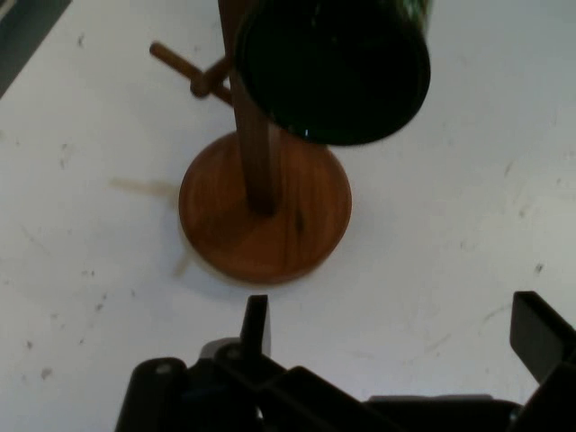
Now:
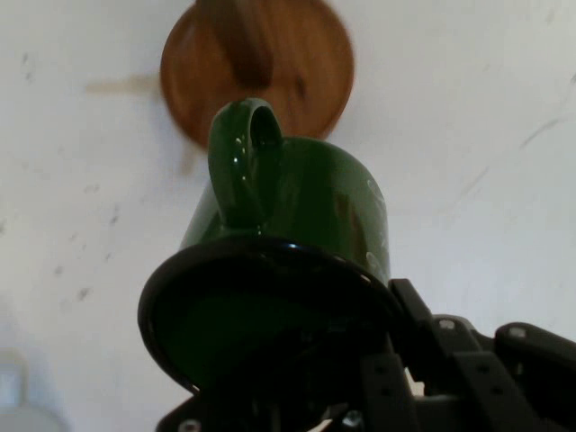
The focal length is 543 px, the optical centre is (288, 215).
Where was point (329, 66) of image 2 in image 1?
[330, 212]
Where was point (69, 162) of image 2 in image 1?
[75, 243]
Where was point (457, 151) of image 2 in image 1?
[429, 310]
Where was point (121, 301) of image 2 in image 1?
[83, 386]
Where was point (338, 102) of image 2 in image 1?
[332, 243]
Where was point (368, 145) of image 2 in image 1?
[351, 287]
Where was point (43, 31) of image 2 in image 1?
[88, 129]
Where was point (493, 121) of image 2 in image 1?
[464, 291]
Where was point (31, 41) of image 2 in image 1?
[74, 134]
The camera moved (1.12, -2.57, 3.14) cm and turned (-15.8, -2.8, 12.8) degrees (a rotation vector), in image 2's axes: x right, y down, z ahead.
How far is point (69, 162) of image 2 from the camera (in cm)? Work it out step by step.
Match in image 1: (75, 243)
Lens distortion: small
With the camera's turn undone = (75, 243) rotated by (15.8, 2.8, -12.8) degrees = (97, 137)
Parallax in x = 97 - 69 = 28 px
Pixels from centre = 97 - 288 = -191 px
Depth = (focal length × move right - pixels from centre × move ahead) / parallax = (543 × 1.12 - (-191) × 3.14) / 28 = (608.16 - (-599.74)) / 28 = 1207.9 / 28 = 43.1 cm
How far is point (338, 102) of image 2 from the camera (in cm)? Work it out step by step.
Match in image 1: (332, 243)
Lens distortion: small
With the camera's turn undone = (332, 243) rotated by (15.8, 2.8, -12.8) degrees = (349, 78)
Parallax in y = 78 - 102 = -24 px
Pixels from centre = 78 - 215 = -137 px
Depth = (focal length × move down - pixels from centre × move ahead) / parallax = (543 × (-2.57) - (-137) × 3.14) / (-24) = (-1395.51 - (-430.18)) / (-24) = -965.33 / (-24) = 40.2 cm
